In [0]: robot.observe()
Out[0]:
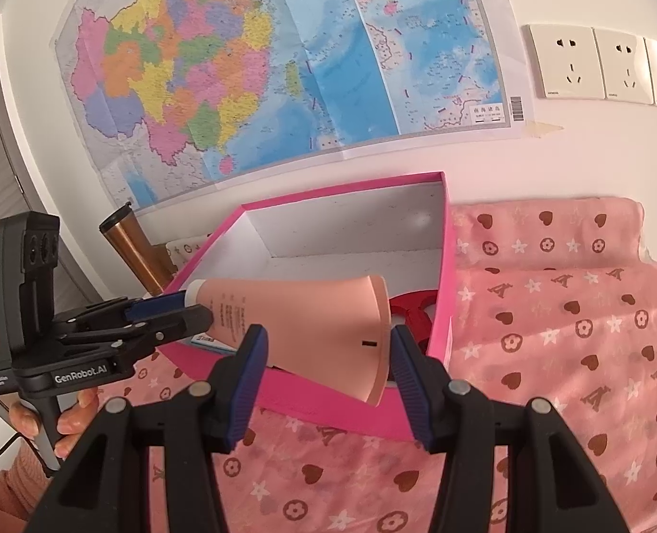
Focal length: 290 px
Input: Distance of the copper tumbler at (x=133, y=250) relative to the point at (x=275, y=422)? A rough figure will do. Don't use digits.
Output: forty-five centimetres
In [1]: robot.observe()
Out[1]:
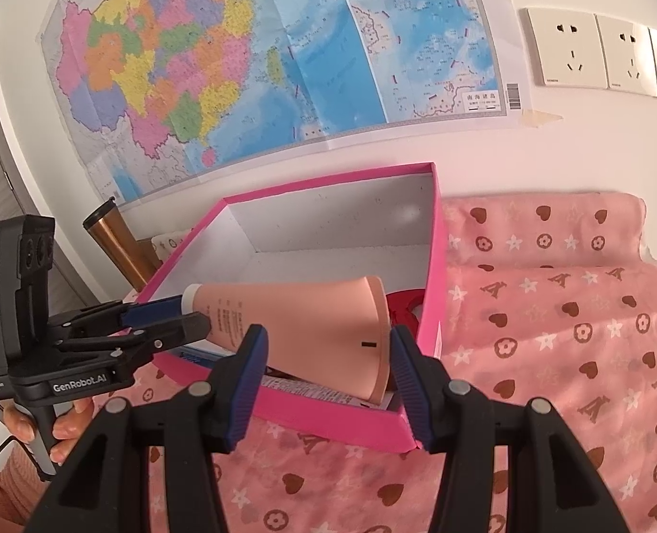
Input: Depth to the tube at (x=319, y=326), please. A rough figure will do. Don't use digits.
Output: thirteen centimetres
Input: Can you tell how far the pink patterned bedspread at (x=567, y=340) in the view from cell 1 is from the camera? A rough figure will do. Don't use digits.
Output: eighteen centimetres
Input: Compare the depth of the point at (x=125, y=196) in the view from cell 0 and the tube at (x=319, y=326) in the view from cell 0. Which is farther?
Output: the point at (x=125, y=196) in the view from cell 0
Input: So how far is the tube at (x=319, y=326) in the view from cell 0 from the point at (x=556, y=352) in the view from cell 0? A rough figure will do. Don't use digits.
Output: twenty-two centimetres
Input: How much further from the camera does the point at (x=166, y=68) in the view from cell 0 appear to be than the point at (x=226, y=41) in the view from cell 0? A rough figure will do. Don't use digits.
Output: five centimetres
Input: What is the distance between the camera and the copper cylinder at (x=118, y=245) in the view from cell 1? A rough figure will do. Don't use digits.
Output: forty-six centimetres
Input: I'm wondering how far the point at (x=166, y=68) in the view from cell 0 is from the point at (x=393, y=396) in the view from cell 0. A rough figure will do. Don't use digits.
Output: fifty-three centimetres
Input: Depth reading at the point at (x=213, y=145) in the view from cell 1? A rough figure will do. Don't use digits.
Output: thirty-eight centimetres
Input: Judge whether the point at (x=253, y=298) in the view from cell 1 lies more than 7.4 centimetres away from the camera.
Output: yes
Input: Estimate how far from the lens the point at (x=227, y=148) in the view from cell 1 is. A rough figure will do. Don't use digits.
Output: thirty-eight centimetres
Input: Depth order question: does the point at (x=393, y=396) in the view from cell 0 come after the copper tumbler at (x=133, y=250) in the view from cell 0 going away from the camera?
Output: no
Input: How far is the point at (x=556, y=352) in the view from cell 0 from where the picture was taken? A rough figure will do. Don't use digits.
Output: nineteen centimetres
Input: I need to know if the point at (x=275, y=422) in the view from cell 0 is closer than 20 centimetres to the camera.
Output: no
